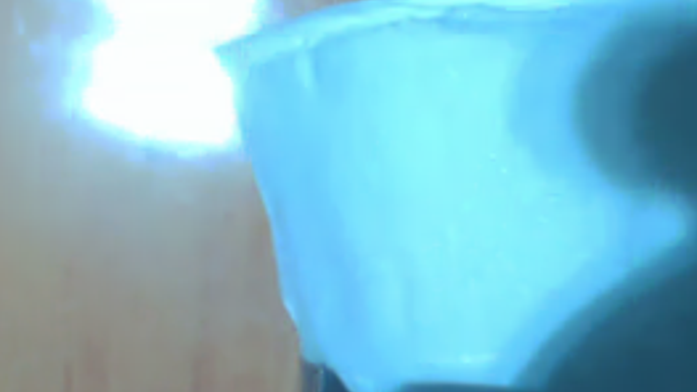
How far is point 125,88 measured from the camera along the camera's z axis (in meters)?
0.302

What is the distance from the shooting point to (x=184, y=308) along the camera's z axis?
1.009ft

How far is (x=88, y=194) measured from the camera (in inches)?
12.00

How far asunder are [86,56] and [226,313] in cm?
7.4

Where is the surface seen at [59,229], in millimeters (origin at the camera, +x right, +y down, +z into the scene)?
(-73, 8, 306)

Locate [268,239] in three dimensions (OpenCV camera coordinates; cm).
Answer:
(-2.0, 1.1, 30.5)

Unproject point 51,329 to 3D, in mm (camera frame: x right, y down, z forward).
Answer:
(-76, 34, 309)

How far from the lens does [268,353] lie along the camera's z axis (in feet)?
1.011

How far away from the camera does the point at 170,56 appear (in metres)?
0.301

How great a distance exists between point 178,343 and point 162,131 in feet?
0.178

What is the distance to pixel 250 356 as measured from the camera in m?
0.308

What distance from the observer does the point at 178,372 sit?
1.015ft

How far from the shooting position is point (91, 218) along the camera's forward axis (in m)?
0.306

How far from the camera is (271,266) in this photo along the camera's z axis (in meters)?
0.305
